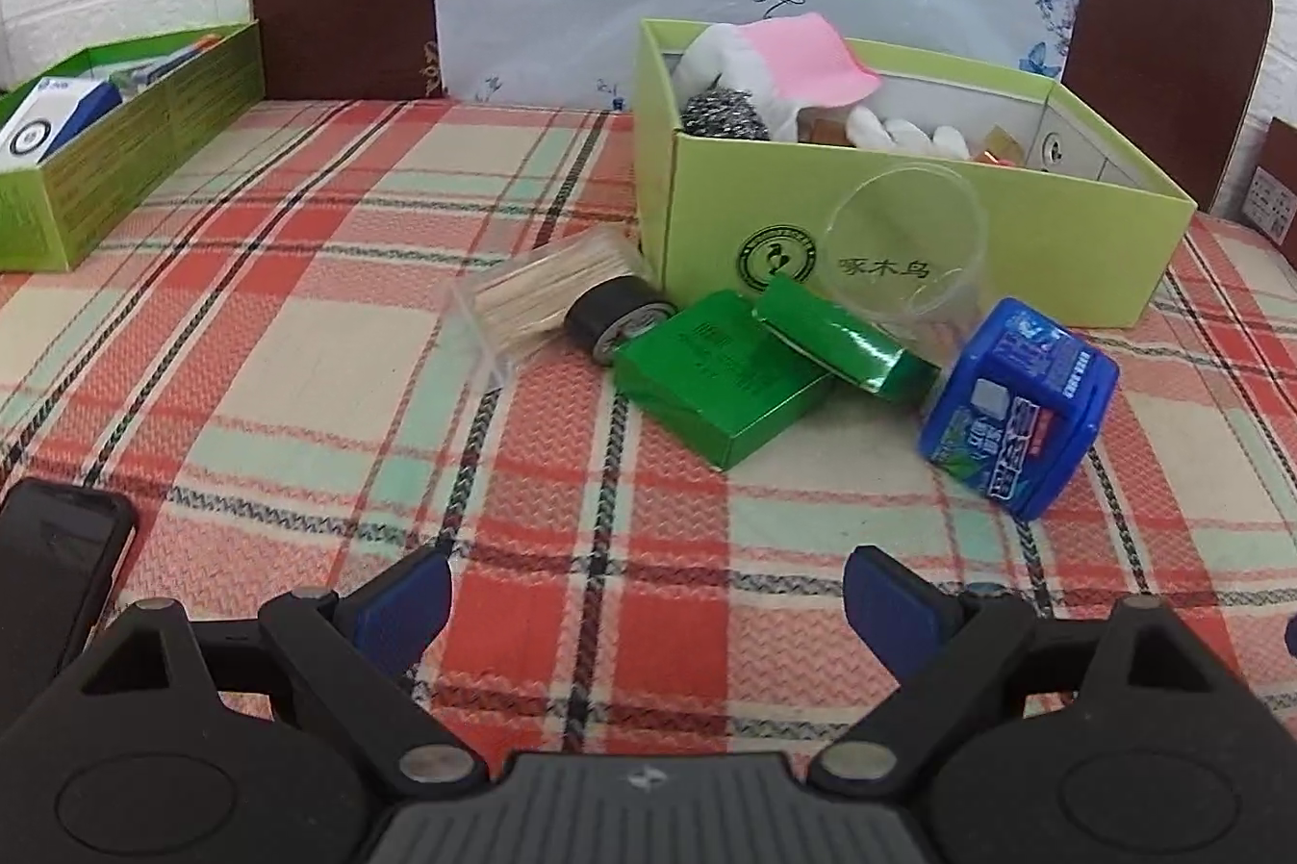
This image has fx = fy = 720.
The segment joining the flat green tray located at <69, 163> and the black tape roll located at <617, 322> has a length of three hundred twenty-eight millimetres.
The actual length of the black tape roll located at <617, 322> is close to thirty-eight millimetres.
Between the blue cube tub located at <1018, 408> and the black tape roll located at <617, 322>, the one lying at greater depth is the black tape roll.
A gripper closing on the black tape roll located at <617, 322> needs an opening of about twenty-five millimetres.
